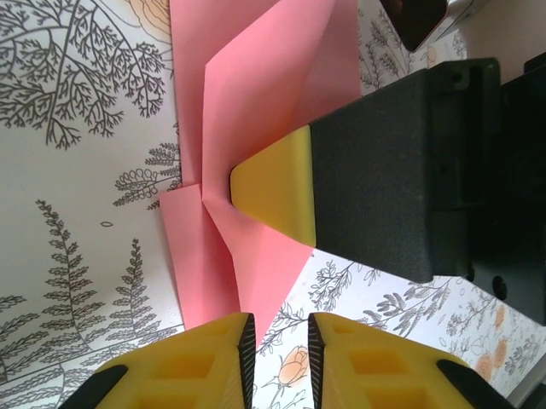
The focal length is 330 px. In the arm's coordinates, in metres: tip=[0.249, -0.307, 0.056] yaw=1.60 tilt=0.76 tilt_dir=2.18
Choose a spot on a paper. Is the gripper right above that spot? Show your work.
Paper: pixel (258, 91)
Where the gripper would land: (214, 291)
Error right in the picture ≈ 0.017 m
Error up in the picture ≈ 0.076 m
Picture right, in the arm's axes = (cos(yaw), sin(yaw)) = (cos(1.60), sin(1.60)) = (-0.029, 1.000)
Picture up, in the arm's axes = (-sin(yaw), cos(yaw)) = (-1.000, -0.029)
Move = error right × picture right + error up × picture up = 0.017 × (-0.029, 1.000) + 0.076 × (-1.000, -0.029) = (-0.076, 0.015) m
Goal = tip + move = (0.249, -0.307) + (-0.076, 0.015) = (0.173, -0.292) m
Distance to move = √((-0.076)² + 0.015²) = 0.077 m
Lined up (within 0.02 m)? 0.077 ≥ 0.02, so no
